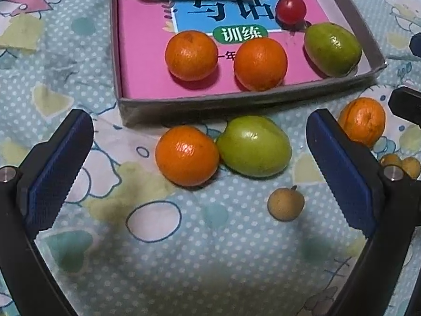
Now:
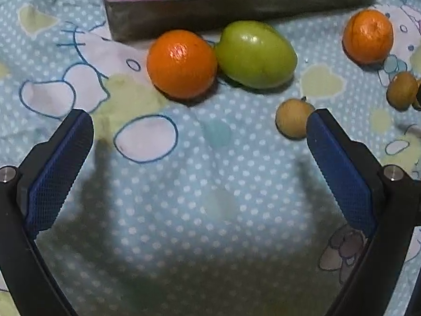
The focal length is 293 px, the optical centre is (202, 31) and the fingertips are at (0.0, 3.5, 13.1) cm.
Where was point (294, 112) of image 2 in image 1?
[283, 203]
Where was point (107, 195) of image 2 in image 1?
[121, 268]
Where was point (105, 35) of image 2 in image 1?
[116, 123]
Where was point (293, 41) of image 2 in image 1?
[290, 129]
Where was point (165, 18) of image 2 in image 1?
[173, 110]
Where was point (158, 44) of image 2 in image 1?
[166, 139]
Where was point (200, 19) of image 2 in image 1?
[206, 111]
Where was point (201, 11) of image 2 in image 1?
[208, 107]
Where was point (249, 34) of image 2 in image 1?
[250, 132]
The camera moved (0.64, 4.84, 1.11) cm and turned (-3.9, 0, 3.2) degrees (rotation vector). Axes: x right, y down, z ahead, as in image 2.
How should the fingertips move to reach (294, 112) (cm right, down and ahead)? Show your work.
Match in image 1: (283, 203)
Lens distortion: too large to triangulate
Estimated depth ~ 15.3 cm
Right of the camera ~ 5.1 cm
Down from the camera ~ 4.5 cm
From the fingertips = (right, down, depth) - fingertips = (5.1, 4.5, 15.3) - (0.0, 3.5, 13.1) = (5.1, 1.0, 2.2) cm
Between the fingers? no
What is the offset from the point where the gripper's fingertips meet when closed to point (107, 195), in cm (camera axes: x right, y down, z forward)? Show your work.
Match in image 1: (121, 268)
Lens distortion: too large to triangulate
Estimated depth ~ 11.5 cm
Right of the camera ~ -4.4 cm
Down from the camera ~ 7.6 cm
From the fingertips = (right, down, depth) - fingertips = (-4.4, 7.6, 11.5) - (0.0, 3.5, 13.1) = (-4.4, 4.1, -1.6) cm
Between the fingers? no
